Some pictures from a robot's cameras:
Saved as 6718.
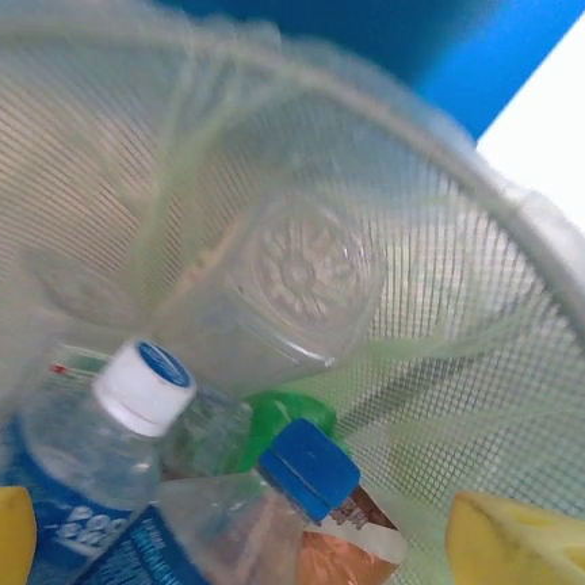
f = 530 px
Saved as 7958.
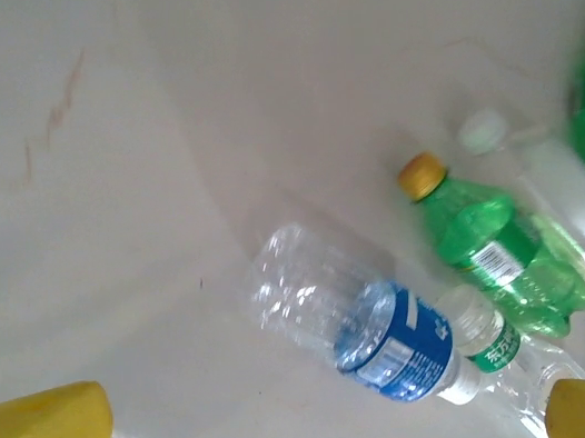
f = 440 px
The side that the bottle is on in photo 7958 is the right.
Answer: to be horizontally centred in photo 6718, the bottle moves right.
